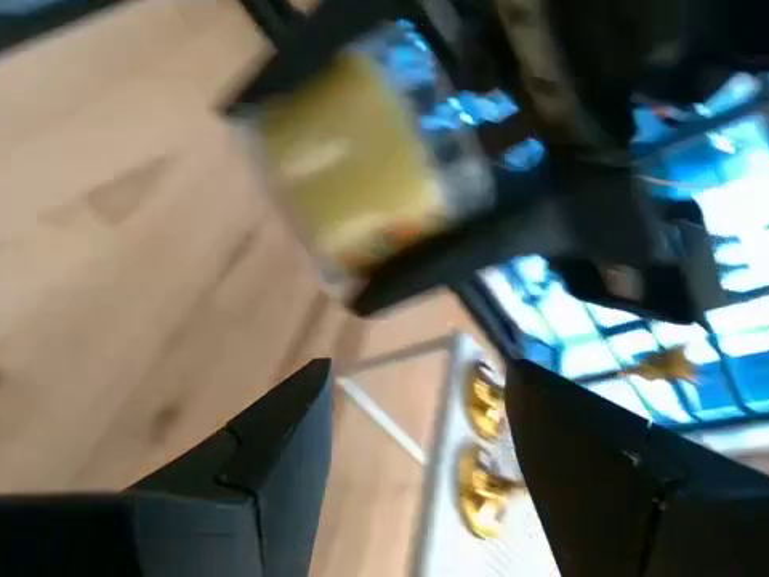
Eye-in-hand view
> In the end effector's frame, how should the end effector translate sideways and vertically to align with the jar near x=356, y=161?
16 mm left, then 42 mm up.
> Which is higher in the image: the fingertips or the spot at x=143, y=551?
The fingertips.
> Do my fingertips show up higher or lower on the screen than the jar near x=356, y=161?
Lower.
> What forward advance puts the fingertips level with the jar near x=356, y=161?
19 mm.
